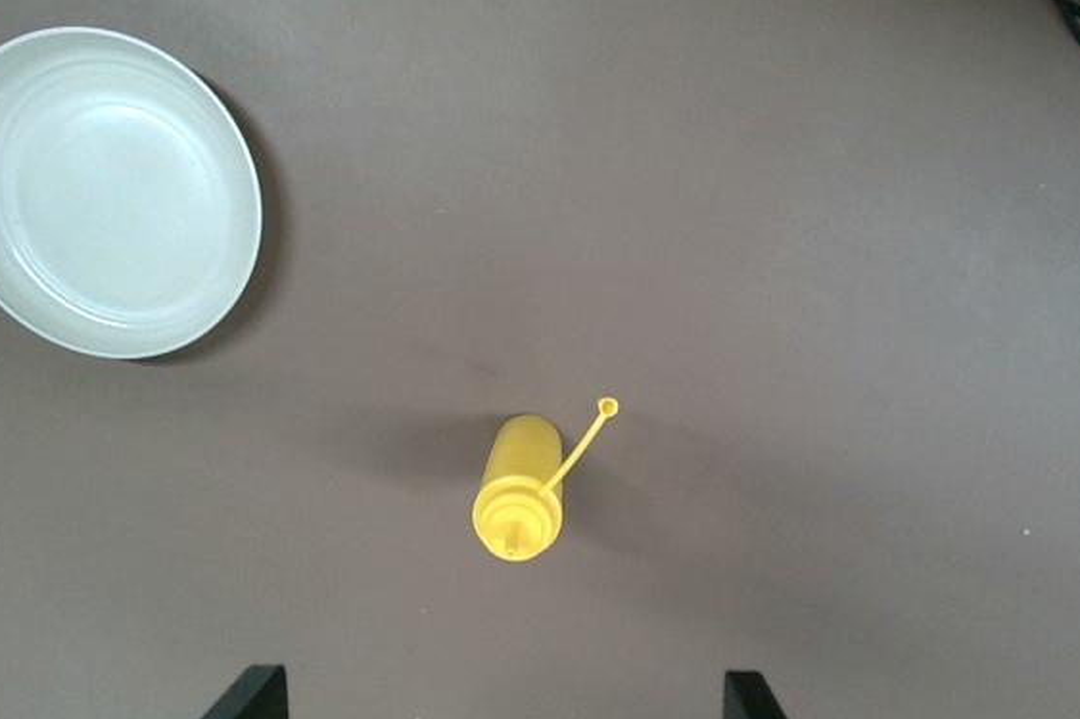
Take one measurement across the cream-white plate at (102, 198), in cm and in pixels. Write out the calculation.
Real size ≈ 20.0 cm
Opposite edges: (101, 29), (101, 355)
Size in pixels = 355 − 29 = 326 px
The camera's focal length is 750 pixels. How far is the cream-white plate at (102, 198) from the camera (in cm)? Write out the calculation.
Distance = focal length × real size / size in pixels = 750 × 20.0 / 326 = 46.0 cm
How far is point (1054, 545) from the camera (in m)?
0.554
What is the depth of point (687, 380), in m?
0.518
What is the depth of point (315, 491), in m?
0.538
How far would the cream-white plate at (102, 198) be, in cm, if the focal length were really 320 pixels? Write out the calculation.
Distance = focal length × real size / size in pixels = 320 × 20.0 / 326 = 19.6 cm
